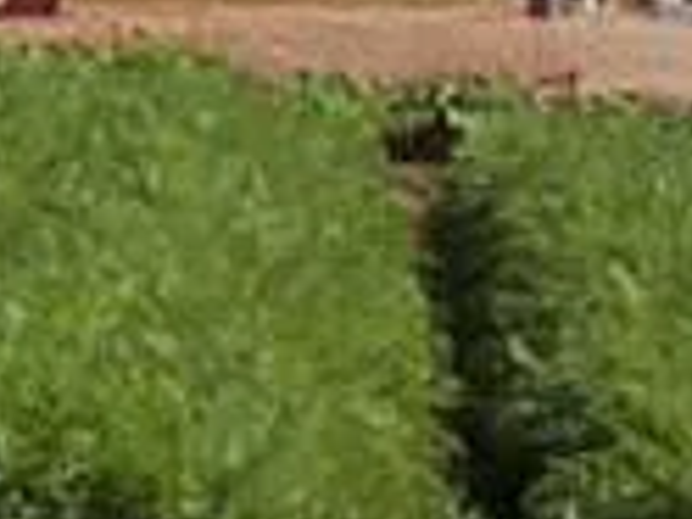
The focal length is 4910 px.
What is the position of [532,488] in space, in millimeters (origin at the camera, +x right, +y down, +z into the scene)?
(425, 520, 11171)

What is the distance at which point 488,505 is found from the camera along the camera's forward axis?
11586mm

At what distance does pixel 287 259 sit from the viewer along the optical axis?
15.0 metres

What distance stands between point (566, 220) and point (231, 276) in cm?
242

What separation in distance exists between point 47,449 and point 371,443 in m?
1.37

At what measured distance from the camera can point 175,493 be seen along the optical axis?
970 centimetres

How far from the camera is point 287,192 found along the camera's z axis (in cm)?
1820

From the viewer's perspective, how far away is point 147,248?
46.1 ft

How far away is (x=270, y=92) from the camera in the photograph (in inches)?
1039

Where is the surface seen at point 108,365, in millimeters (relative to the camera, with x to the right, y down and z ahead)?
(-532, 238, 11004)

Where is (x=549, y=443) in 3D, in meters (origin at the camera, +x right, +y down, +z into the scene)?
(0.48, 0.44, 11.64)

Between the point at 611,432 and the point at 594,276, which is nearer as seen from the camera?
the point at 611,432

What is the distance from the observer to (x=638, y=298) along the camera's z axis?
13485 millimetres

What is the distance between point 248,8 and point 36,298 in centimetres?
5531

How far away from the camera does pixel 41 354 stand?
36.3ft

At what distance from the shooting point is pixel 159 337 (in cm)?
1178

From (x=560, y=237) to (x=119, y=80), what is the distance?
25.2ft

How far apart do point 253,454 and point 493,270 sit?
5.71 m

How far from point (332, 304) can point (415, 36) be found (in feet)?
153
